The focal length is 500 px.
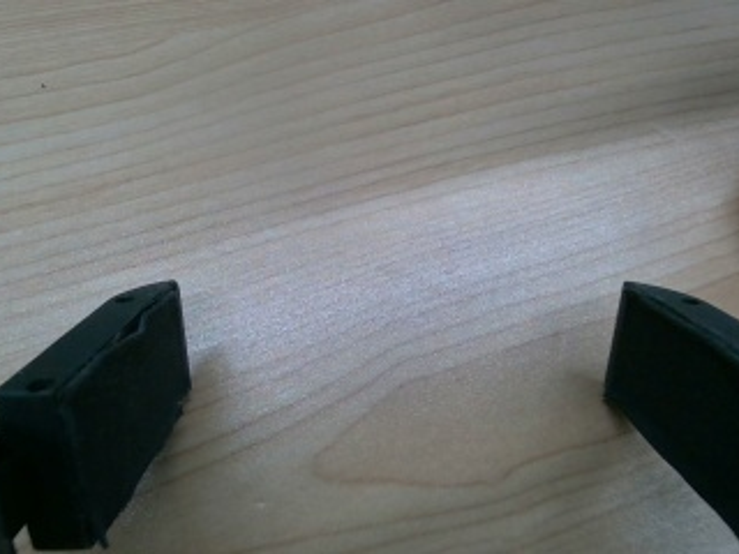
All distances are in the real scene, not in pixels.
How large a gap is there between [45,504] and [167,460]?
0.114ft

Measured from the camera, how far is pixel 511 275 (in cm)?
11.4

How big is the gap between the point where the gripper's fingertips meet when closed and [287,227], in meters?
0.031

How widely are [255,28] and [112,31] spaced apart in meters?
0.044

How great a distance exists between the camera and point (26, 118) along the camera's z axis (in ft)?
0.430

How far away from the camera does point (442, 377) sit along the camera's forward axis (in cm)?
10.3

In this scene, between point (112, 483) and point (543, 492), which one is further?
point (543, 492)

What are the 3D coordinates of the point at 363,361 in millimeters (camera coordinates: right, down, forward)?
(-1, 17, 104)

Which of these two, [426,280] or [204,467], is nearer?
[204,467]

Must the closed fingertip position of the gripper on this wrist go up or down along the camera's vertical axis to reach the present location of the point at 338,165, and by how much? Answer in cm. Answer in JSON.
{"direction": "up", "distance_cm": 3.6}

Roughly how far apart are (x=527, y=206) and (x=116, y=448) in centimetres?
10.1

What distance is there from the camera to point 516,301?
112mm

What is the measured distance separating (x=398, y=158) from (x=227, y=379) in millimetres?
69

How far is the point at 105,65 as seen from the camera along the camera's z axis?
14.1 cm

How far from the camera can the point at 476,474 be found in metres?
0.094

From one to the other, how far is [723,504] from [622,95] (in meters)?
0.113

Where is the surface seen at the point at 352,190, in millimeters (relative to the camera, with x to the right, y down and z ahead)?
(-4, -21, 124)

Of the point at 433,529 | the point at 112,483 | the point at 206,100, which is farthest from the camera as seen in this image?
the point at 206,100

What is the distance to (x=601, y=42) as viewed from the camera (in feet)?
0.501

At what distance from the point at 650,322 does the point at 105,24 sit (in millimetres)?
167

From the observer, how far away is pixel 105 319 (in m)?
0.072

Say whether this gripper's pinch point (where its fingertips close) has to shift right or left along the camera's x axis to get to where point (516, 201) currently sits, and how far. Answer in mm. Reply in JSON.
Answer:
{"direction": "right", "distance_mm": 31}

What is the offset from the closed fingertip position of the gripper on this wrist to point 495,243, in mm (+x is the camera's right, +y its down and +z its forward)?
(24, -15, 5)

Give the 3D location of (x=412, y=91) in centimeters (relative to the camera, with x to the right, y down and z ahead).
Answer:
(1.2, -5.2, 14.1)

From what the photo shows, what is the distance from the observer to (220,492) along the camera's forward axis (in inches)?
3.58

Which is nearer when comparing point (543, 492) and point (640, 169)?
point (543, 492)

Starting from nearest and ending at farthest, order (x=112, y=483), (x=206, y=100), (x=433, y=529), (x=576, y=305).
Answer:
(x=112, y=483) → (x=433, y=529) → (x=576, y=305) → (x=206, y=100)
